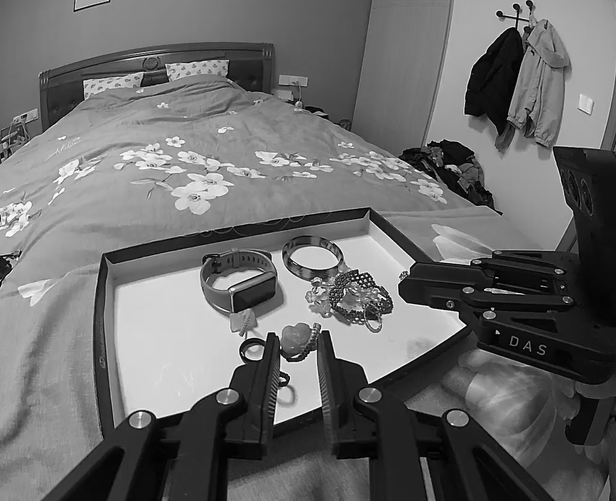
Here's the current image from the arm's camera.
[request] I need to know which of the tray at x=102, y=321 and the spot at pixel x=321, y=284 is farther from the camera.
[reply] the spot at pixel x=321, y=284
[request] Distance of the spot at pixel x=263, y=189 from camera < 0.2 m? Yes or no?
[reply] no
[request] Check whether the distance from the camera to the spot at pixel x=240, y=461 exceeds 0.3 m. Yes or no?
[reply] no
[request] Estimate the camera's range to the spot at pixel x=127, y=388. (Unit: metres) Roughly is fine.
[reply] about 0.15 m
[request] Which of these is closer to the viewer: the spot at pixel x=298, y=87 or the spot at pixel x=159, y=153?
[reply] the spot at pixel x=159, y=153
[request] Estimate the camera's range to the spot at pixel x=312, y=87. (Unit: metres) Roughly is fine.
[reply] about 2.21 m
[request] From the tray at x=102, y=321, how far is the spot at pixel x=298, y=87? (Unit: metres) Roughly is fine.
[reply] about 2.45 m
